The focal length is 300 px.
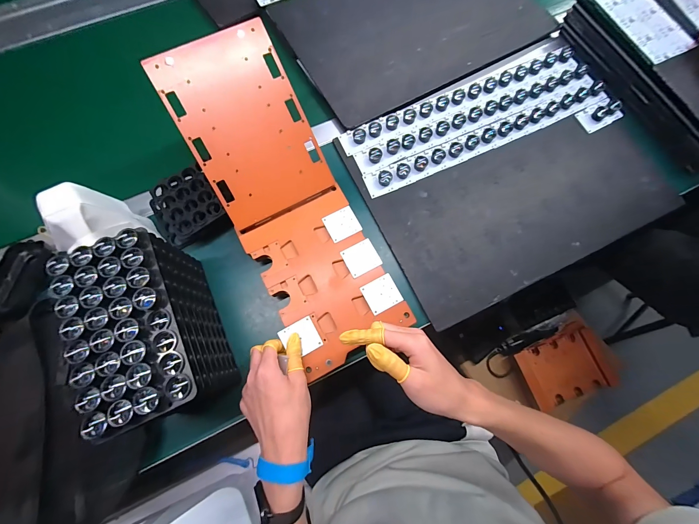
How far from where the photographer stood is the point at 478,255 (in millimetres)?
471

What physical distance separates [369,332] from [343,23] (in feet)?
1.923

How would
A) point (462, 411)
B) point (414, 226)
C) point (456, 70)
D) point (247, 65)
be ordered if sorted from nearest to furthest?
point (462, 411) → point (247, 65) → point (414, 226) → point (456, 70)

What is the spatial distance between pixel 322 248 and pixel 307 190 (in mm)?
89

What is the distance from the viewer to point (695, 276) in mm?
618

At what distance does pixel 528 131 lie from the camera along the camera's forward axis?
0.522 meters

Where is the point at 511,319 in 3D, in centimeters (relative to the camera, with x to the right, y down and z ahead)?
(52.3, 18.5, 96.1)

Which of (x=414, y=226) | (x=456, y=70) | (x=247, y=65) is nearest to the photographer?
(x=247, y=65)

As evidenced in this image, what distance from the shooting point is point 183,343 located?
30.7 cm

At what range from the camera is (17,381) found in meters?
0.378

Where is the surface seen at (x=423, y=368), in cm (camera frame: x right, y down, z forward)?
(7.6, 11.0, 30.7)

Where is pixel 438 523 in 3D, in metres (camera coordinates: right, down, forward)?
(0.100, 0.294, 0.334)

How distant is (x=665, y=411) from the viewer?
1.082 meters

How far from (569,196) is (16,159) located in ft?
3.994

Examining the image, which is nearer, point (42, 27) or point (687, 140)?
point (687, 140)

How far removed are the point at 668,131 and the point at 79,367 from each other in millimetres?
888

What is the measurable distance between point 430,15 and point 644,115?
1.410 feet

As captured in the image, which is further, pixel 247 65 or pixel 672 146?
pixel 672 146

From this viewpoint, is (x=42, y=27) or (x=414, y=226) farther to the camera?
(x=42, y=27)

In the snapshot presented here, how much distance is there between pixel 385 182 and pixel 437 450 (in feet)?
1.473

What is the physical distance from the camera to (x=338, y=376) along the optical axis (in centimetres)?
59.6

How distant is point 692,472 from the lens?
102.2cm

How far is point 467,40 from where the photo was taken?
576 mm
